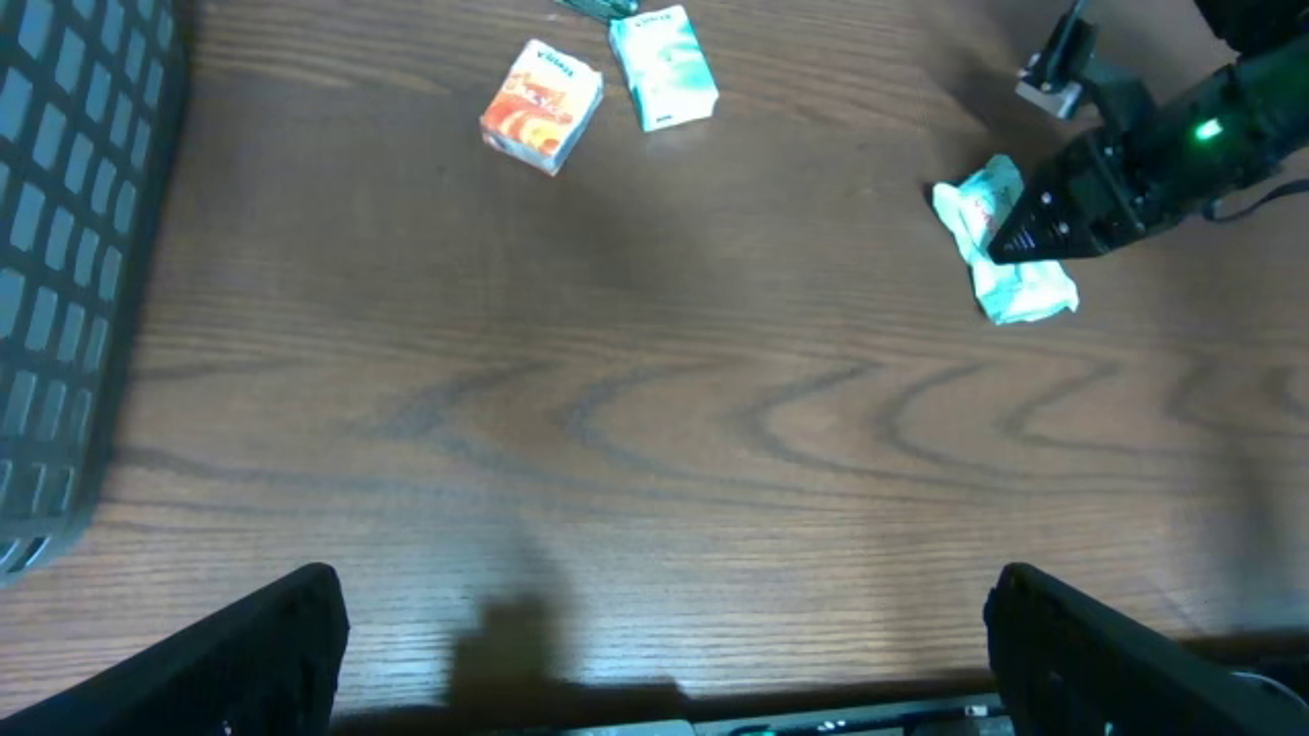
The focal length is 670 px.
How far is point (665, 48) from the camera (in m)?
0.438
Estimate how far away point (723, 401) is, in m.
0.428
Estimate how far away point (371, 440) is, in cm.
38.4
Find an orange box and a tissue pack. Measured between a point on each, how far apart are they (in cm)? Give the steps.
Orange box: at (538, 113), depth: about 41.4 cm
Tissue pack: at (651, 37), depth: about 43.9 cm
Offset across the image: about 9.2 cm
Depth offset = 43.9 - 41.4 = 2.5 cm
Straight-line distance = sqrt(offset across the image^2 + depth offset^2) = sqrt(9.2^2 + 2.5^2) = 9.5 cm
